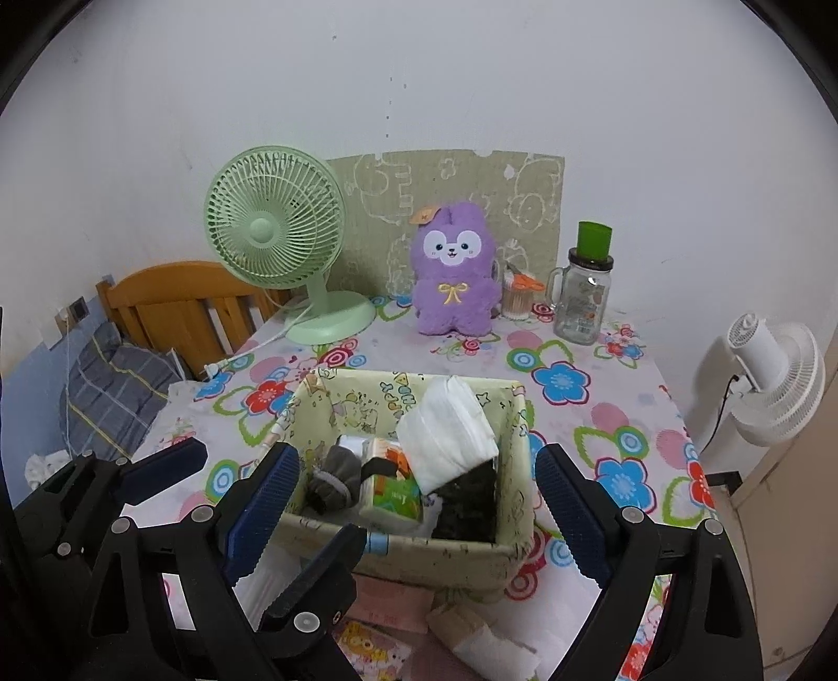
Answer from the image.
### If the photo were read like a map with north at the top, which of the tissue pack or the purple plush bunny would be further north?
The purple plush bunny.

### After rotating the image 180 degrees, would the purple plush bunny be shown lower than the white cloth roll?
Yes.

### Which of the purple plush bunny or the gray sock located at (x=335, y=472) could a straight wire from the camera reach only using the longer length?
The purple plush bunny.

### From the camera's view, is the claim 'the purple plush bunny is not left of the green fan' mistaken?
No.

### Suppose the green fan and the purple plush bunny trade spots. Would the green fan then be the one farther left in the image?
No.

